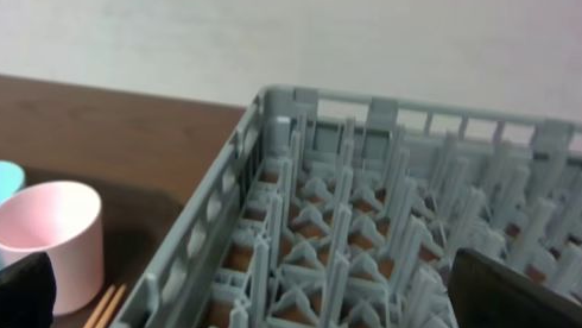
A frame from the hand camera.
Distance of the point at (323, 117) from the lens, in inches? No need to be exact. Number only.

19

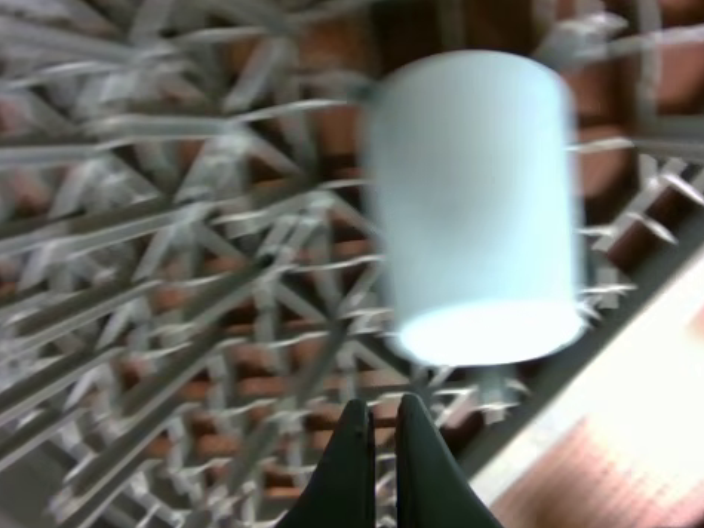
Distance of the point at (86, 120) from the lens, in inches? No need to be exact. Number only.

10

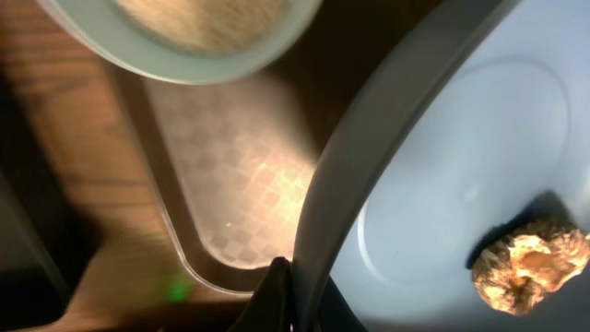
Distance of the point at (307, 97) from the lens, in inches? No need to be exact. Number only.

7

